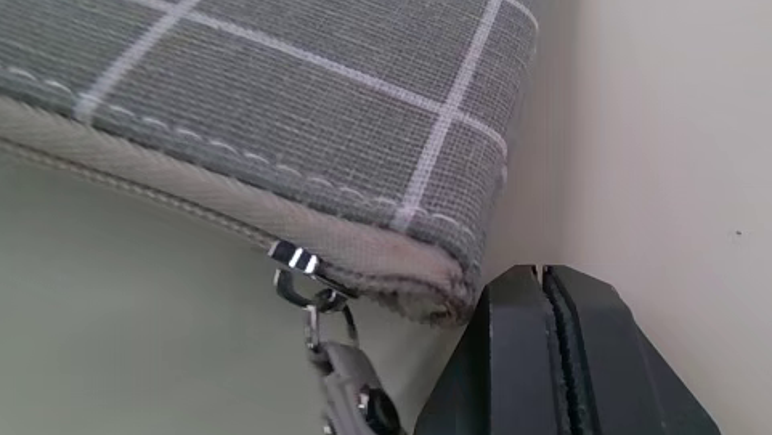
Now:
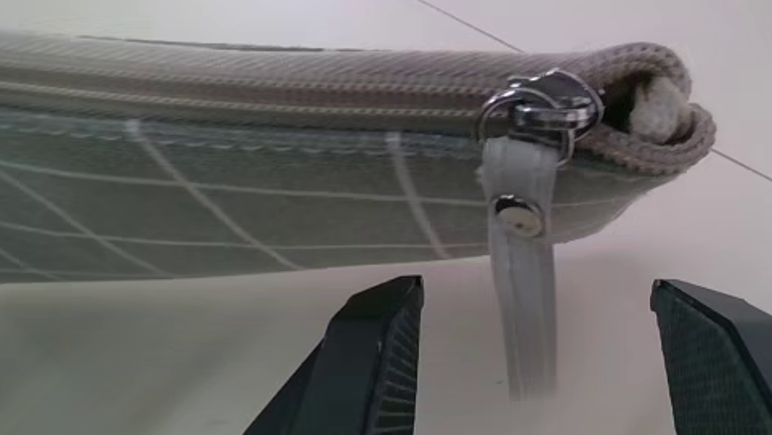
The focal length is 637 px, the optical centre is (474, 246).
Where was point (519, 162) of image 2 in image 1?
moved
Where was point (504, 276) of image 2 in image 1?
moved
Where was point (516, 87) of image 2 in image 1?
moved
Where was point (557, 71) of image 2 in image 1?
moved
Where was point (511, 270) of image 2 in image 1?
moved
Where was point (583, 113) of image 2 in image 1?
moved
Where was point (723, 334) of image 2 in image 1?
on the gripper
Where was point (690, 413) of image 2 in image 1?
on the gripper
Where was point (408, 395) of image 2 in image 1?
on the gripper
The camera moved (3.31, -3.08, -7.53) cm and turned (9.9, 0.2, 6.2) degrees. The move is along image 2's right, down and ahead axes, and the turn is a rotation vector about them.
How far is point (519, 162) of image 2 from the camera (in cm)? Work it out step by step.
Match in image 1: it moved, so can't triangulate
Estimated depth ~ 8.1 cm
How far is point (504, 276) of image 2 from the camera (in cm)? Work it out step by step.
Match in image 1: it moved, so can't triangulate
Estimated depth ~ 10.3 cm
